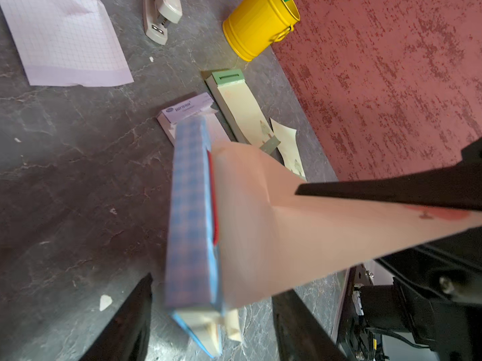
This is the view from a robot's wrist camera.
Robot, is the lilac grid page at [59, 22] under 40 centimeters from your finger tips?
Yes.
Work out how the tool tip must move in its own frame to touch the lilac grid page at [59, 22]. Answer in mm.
138 millimeters left, 99 millimeters up, 171 millimeters forward.
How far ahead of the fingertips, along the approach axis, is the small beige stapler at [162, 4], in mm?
250 millimeters.
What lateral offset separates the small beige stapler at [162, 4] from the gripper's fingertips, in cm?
5.8 centimeters left.
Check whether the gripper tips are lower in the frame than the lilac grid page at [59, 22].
Yes.
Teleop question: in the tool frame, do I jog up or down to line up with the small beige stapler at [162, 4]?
Up.
